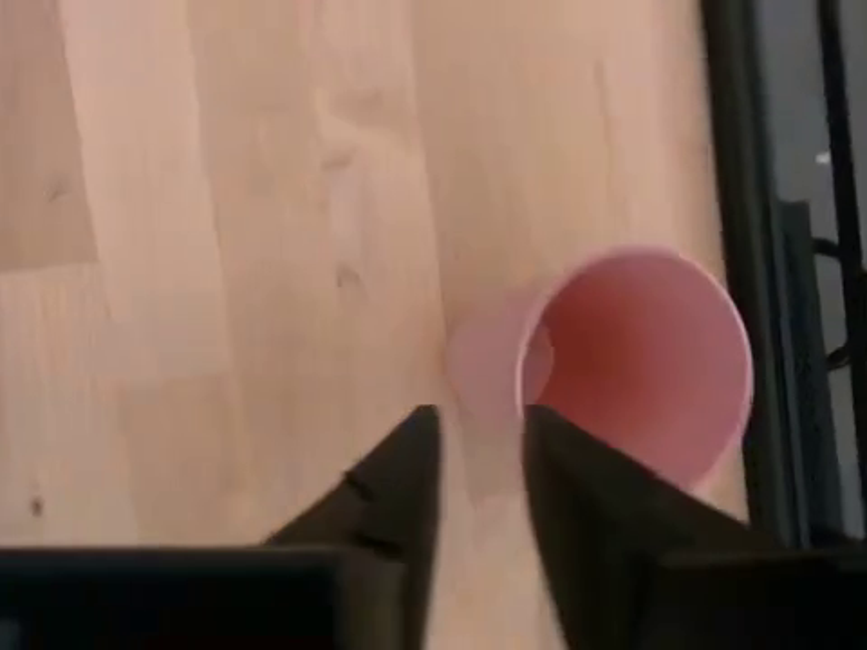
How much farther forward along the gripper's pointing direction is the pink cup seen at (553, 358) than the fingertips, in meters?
0.148 m
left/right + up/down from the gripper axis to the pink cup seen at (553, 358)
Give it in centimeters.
4.9 cm right / 5.0 cm down
